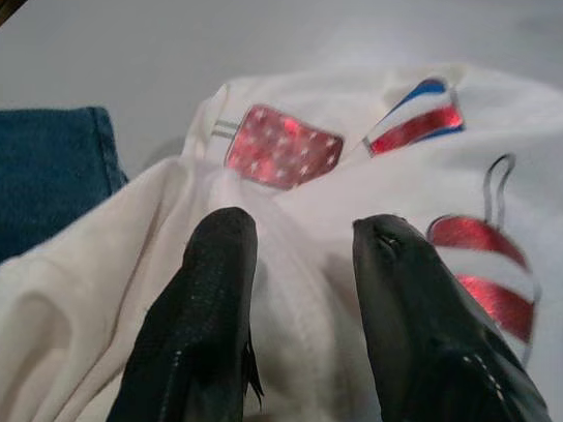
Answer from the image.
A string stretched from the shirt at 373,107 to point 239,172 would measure 0.066m.
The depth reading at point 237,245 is 0.082m.
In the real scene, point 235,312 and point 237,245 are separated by 0.017m, point to point.
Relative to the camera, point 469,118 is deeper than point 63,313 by 0.044m.
